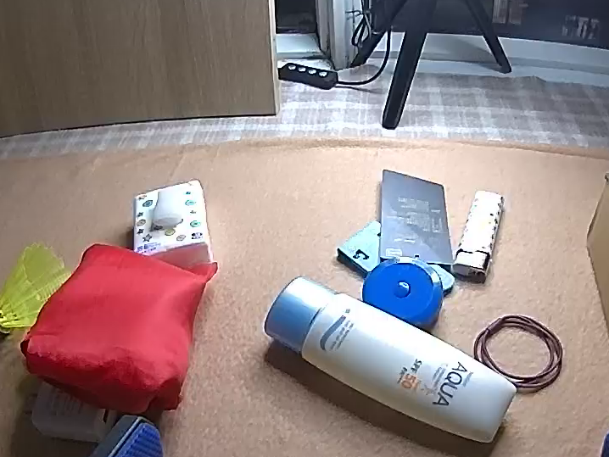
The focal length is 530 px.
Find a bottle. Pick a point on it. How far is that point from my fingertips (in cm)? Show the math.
Where the fingertips would meet: pixel (383, 415), depth ≈ 12.9 cm
Bottle: pixel (365, 347), depth ≈ 27.9 cm
Forward = object depth - fingertip depth = 27.9 - 12.9 = 15.0 cm
Right of the fingertips ≈ -0.9 cm
Down from the fingertips ≈ 0.4 cm
Total distance = √(forward² + right² + down²) = √(15.0² + (-0.9)² + 0.4²) = 15.0 cm
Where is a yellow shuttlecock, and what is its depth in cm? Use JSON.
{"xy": [39, 270], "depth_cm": 31.6}
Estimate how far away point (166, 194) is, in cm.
34.8
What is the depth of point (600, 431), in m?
0.27
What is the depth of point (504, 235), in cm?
37.6
